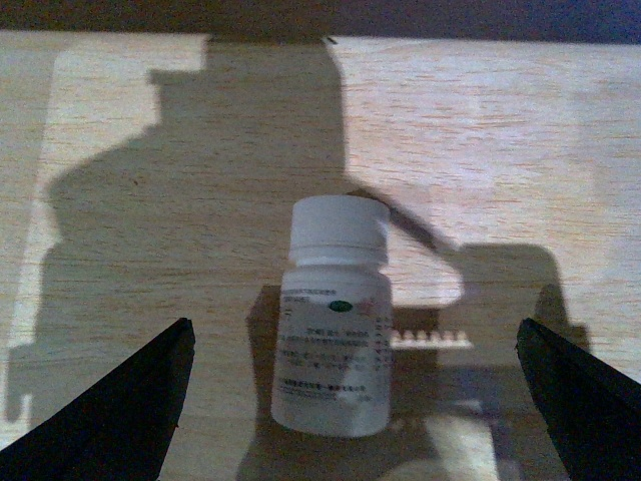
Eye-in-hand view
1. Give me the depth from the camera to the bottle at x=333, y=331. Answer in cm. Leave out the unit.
9
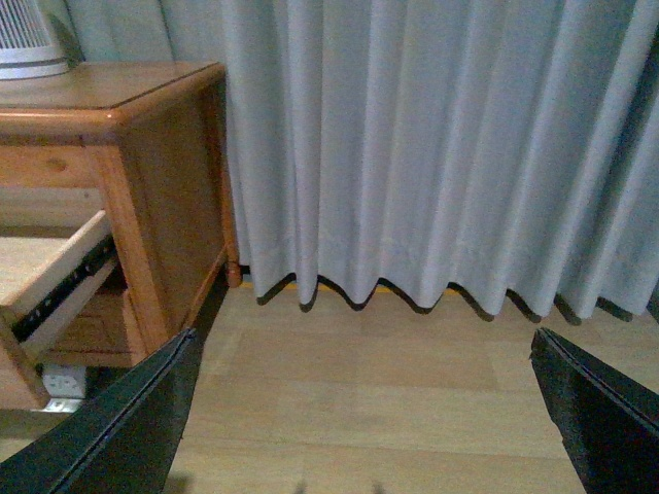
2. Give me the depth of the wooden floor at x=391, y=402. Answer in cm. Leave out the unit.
73
